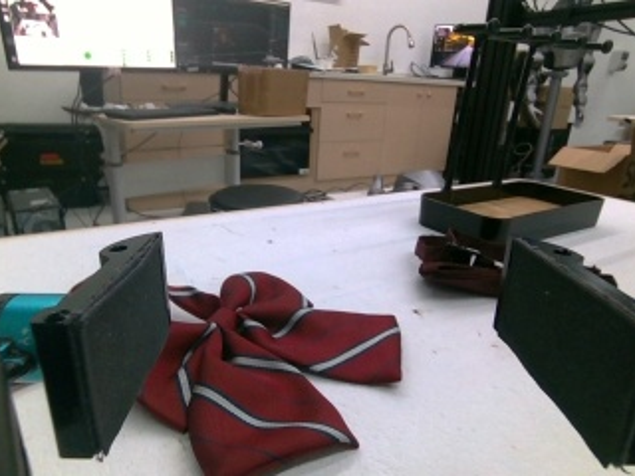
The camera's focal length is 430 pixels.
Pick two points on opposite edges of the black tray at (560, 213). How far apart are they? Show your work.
Physical span: about 20.0 cm
Edges: (419, 218), (601, 203)
Span in pixels = sqrt((601 - 419)^2 + (218 - 203)^2) = 183 px
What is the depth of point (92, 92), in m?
1.604
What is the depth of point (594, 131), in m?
3.583
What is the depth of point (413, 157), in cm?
340.0
